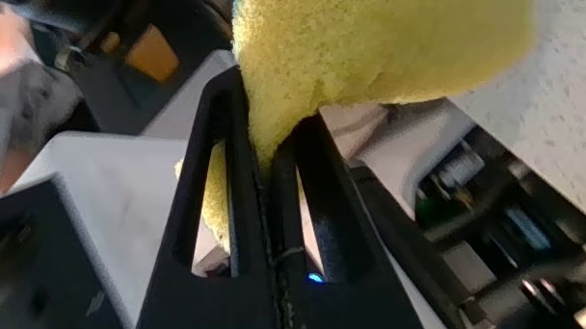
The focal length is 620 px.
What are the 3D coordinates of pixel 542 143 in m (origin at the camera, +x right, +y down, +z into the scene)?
(0.117, -0.011, 0.321)

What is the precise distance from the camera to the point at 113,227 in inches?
9.54

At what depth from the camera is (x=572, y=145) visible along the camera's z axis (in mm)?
312

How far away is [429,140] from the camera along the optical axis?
1.115m

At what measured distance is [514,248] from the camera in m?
1.013

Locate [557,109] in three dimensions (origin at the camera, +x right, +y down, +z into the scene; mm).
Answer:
(122, -27, 313)

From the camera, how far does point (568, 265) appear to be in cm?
102.6

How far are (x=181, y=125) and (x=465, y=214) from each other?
2.122ft

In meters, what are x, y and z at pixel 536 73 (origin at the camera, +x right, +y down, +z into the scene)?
(0.113, -0.044, 0.315)

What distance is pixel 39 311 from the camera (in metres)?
0.215

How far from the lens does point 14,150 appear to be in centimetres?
103.8

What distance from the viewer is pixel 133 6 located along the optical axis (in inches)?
21.24

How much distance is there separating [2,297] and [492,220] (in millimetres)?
909

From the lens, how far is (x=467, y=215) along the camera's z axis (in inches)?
40.42

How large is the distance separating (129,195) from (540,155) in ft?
0.648
